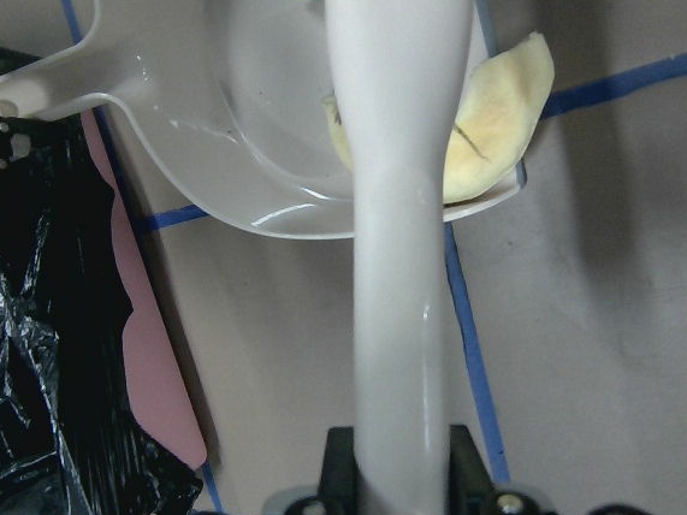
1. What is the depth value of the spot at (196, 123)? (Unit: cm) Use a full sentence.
In this image, the depth of the spot at (196, 123) is roughly 31.0 centimeters.
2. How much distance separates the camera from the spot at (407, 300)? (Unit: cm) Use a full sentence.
The spot at (407, 300) is at a depth of 13.3 centimeters.
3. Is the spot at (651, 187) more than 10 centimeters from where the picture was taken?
Yes.
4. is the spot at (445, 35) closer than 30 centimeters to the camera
Yes.
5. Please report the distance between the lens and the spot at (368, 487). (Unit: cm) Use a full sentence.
The spot at (368, 487) sits 13.1 centimeters from the camera.
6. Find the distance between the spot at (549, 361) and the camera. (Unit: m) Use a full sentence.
Measured from the camera, the spot at (549, 361) is 0.274 meters away.
